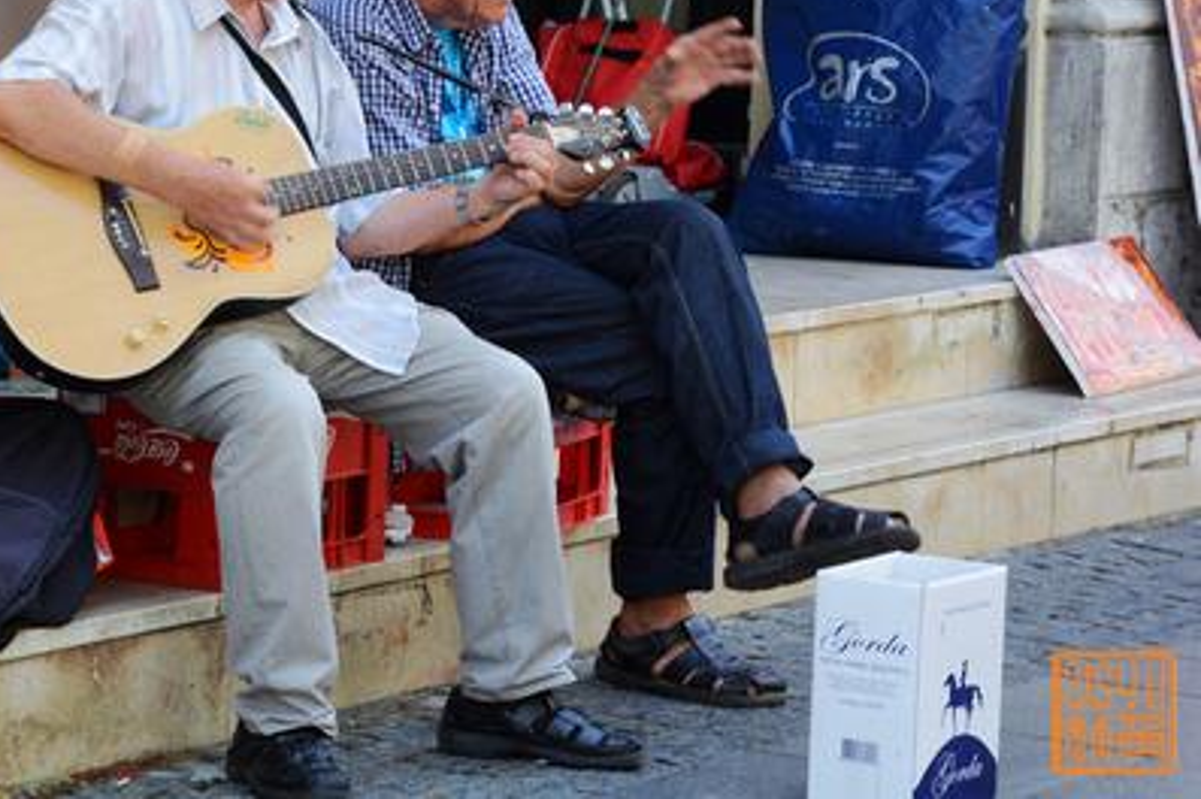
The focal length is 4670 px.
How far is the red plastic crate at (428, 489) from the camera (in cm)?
799.4
